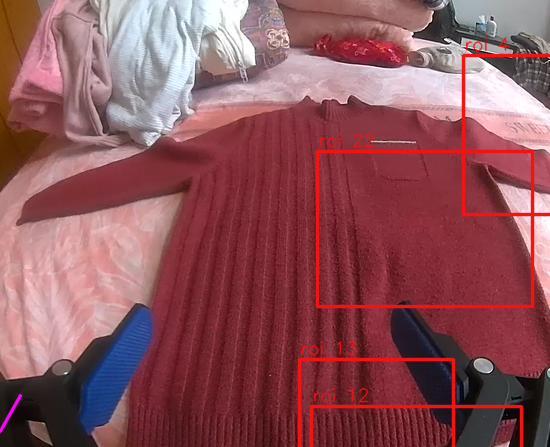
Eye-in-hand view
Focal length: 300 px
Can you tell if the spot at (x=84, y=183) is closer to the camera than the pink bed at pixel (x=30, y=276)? No
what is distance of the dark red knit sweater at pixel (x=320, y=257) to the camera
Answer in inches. Approx. 13.1 inches
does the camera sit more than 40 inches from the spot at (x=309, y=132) No
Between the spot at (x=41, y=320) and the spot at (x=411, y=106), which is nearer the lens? The spot at (x=41, y=320)
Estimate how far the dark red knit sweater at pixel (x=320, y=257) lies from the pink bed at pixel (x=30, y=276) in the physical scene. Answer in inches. Approx. 17.9 inches
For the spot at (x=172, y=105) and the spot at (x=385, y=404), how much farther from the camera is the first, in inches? Approx. 13.3 inches
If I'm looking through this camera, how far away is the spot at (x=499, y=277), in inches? Approx. 11.0 inches
